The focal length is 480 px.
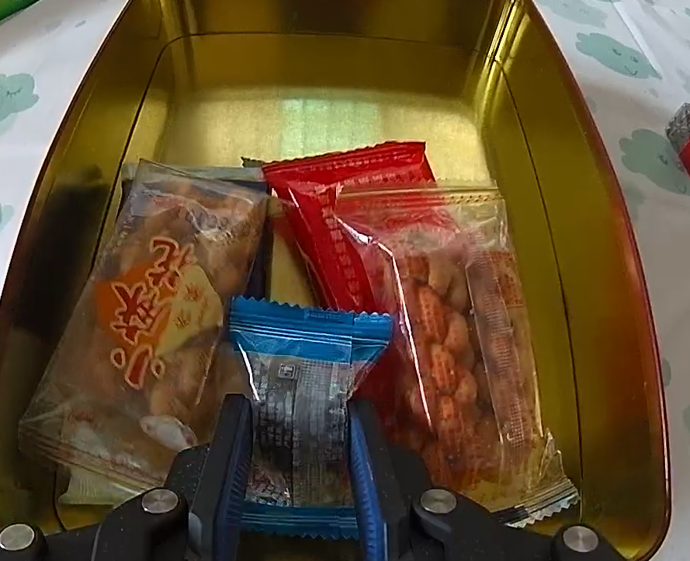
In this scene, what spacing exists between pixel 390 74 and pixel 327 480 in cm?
18.4

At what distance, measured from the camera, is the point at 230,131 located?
0.194 m

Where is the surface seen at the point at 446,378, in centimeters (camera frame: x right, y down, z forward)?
(2.6, 2.5, 11.9)

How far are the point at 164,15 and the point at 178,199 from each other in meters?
0.122

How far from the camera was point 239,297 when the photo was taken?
0.409ft

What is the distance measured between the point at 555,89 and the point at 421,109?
2.54 inches

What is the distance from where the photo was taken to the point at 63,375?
0.106 metres

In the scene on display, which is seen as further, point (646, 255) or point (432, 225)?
point (646, 255)

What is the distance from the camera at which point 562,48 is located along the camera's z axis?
0.246m

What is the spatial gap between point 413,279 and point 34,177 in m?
0.168

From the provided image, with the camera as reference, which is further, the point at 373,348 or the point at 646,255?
the point at 646,255

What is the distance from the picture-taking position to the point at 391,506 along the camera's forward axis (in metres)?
0.076

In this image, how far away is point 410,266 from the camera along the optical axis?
5.18 inches

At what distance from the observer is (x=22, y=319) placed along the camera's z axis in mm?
106

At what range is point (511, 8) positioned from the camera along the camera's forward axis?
191 mm

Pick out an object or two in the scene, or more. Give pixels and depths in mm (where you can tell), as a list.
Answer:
- orange cracker bag (148, 305): 117 mm
- red packet (325, 230): 147 mm
- blue-ended clear packet (303, 383)
- gold tin (606, 259): 137 mm

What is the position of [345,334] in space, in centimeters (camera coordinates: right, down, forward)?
(0.0, 1.4, 12.1)

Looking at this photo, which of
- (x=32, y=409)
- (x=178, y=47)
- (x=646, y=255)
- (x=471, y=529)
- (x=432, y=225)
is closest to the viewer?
(x=471, y=529)
